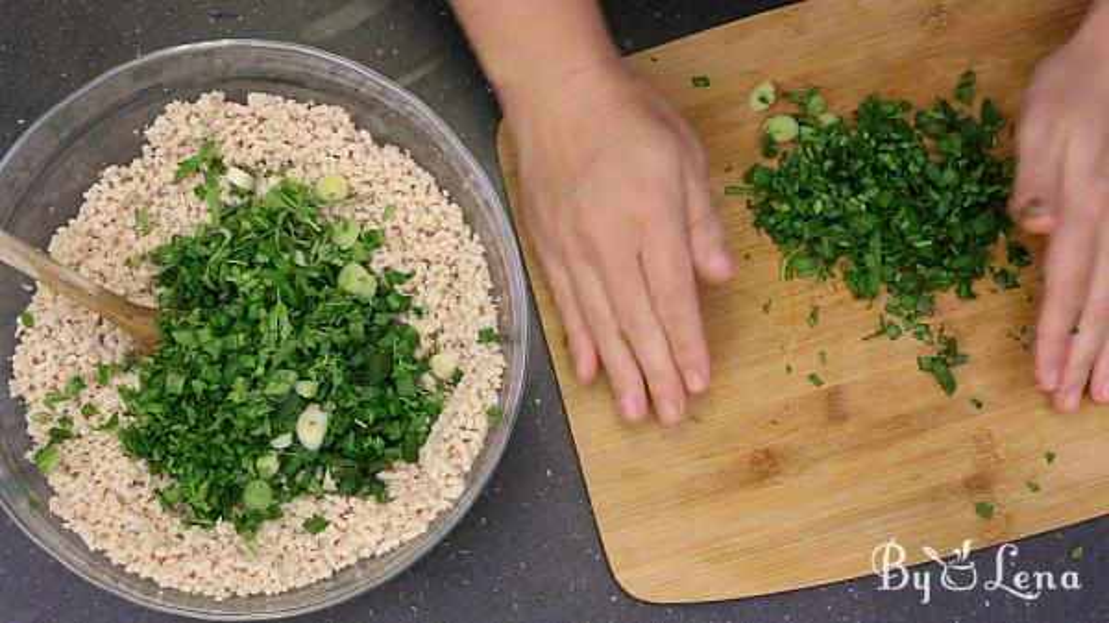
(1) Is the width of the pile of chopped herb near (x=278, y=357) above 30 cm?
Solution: no
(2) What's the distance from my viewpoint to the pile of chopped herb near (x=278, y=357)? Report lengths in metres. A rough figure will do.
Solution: ~0.82 m
